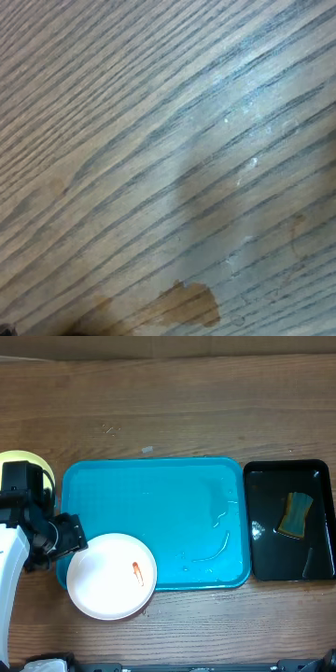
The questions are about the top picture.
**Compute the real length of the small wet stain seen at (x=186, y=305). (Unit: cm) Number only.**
3.7

